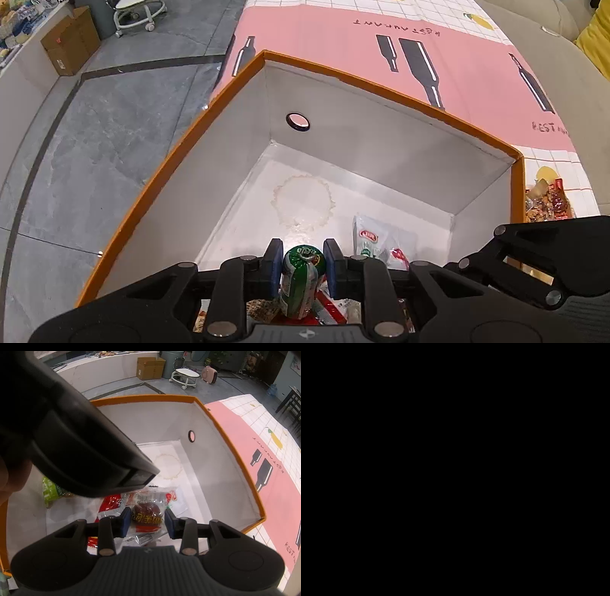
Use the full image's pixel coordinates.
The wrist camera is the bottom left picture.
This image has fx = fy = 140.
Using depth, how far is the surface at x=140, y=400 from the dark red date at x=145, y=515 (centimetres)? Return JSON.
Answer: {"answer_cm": 15.9}
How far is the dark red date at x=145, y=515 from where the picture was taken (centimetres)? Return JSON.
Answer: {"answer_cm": 13.4}
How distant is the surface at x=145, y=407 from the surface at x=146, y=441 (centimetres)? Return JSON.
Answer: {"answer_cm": 8.3}
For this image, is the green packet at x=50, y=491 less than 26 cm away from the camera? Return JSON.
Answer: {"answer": true}
